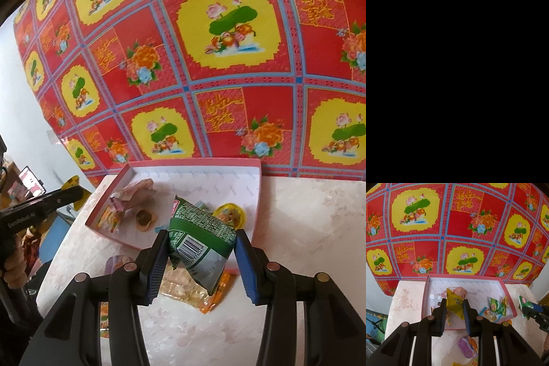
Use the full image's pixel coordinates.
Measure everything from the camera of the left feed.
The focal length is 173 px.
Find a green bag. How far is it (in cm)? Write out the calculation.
Position in the image: (200, 239)
Opposite edges: (183, 265), (212, 215)
Apparent size = sqrt((212 - 183)**2 + (265 - 215)**2) = 58 px
True size ~ 3.8 cm
Distance from the camera = focal length * true size / apparent size = 173 * 3.8 / 58 = 11.3 cm
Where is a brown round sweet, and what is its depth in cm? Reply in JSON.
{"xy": [144, 218], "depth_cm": 26.0}
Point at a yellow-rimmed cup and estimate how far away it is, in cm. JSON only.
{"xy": [231, 216], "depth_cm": 19.5}
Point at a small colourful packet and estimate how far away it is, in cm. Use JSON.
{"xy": [110, 218], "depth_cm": 26.5}
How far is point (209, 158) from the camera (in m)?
0.291
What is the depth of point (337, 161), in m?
0.211
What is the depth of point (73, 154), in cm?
39.7
